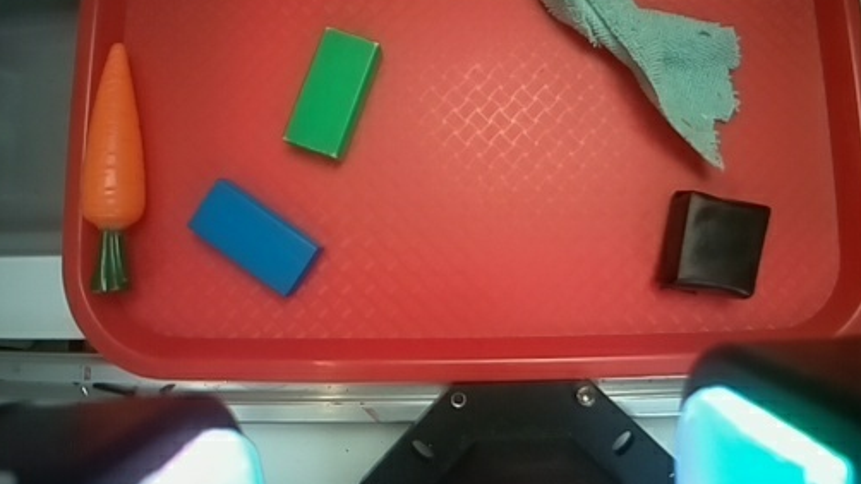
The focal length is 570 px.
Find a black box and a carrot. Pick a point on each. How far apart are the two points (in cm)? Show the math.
Black box: pixel (712, 242), depth ≈ 26.7 cm
Carrot: pixel (110, 150), depth ≈ 26.9 cm
Gap across the image ≈ 29.5 cm
Depth gap = 26.9 − 26.7 = 0.2 cm
Total distance = √(gap across the image² + depth gap²) = √(29.5² + 0.2²) = 29.5 cm
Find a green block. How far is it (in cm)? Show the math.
Location: (333, 91)
Edges: (311, 151), (356, 36)
Span in the image = √((356 − 311)² + (151 − 36)²) = 123 px
True span ≈ 6.1 cm
Depth = focal length × true span / span in the image = 570 × 6.1 / 123 = 28.3 cm
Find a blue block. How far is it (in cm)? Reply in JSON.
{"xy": [254, 235], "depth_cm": 27.2}
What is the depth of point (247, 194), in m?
0.28
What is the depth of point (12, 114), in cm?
28.5
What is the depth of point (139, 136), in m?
0.28
